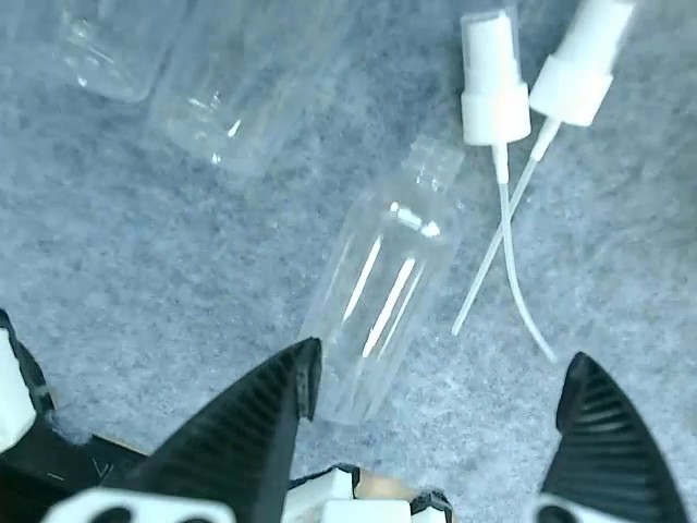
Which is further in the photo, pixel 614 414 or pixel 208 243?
pixel 208 243

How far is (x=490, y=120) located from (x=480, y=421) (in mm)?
138

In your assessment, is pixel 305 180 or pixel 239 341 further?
pixel 239 341

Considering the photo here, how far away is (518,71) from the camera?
0.159 metres

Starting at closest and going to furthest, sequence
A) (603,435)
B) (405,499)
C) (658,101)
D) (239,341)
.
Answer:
(603,435) < (658,101) < (239,341) < (405,499)

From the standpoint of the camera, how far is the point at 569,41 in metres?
0.154

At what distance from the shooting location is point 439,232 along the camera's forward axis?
195 mm

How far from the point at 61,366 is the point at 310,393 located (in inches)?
6.45

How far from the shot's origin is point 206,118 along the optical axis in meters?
0.181

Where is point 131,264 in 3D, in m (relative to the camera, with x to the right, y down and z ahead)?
(-0.095, 0.001, 0.204)

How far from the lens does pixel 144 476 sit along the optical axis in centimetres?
8.1

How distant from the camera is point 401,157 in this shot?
0.604 ft

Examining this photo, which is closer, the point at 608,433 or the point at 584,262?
the point at 608,433

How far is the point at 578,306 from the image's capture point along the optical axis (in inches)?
8.08

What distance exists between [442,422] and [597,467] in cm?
15.0

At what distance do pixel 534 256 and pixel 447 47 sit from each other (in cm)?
8.7

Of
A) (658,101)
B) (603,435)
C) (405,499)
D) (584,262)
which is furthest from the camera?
(405,499)

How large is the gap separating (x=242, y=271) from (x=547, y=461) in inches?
6.57

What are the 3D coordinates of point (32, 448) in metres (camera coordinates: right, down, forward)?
(-0.157, 0.089, 0.234)

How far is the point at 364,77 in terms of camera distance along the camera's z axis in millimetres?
174

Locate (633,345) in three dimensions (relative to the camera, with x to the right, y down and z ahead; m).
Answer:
(0.117, 0.036, 0.212)

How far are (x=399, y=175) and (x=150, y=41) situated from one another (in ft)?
0.325

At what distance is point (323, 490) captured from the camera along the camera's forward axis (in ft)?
0.763
